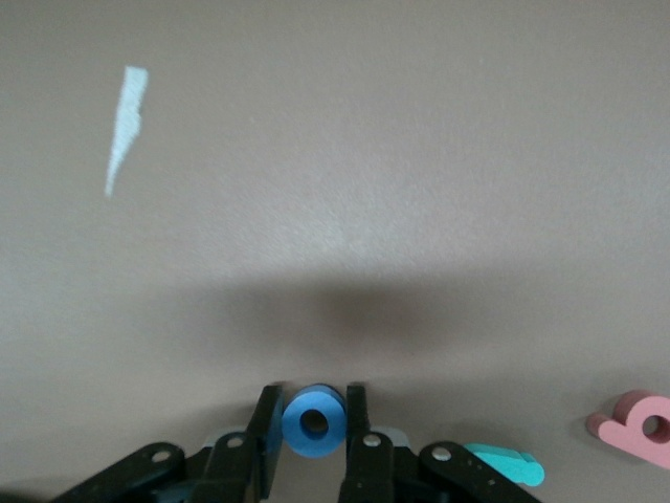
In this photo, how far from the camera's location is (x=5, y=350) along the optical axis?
0.550ft

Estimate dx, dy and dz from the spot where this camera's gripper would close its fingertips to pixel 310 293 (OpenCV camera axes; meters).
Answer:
(-0.001, -0.047, 0.001)

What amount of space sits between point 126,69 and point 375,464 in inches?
6.96

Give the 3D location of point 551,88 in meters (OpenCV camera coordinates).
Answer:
(0.087, -0.068, 0.165)

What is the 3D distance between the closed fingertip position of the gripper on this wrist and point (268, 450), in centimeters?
3.6

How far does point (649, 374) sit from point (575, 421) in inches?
1.39

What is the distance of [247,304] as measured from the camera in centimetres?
16.6

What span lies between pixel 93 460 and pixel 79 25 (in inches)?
7.14

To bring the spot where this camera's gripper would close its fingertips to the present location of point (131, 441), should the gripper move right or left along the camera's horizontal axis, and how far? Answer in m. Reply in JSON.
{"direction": "left", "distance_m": 0.075}

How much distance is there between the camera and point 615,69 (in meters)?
0.164

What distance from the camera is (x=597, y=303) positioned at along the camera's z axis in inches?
6.41

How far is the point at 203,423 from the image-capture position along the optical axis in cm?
16.5

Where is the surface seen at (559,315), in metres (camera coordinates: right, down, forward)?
(0.089, 0.024, 0.163)

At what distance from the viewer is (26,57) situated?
170 mm

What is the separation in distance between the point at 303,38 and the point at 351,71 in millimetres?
25

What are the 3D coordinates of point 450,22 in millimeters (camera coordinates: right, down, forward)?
(46, -96, 166)

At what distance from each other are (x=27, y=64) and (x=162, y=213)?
8.6 cm

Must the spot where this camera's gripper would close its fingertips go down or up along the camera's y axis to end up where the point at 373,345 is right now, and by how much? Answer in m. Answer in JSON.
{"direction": "up", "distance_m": 0.026}

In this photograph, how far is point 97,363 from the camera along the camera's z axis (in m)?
0.167

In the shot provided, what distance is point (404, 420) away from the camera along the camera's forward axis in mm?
164

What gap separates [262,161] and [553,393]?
151 millimetres

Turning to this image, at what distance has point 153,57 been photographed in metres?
0.168
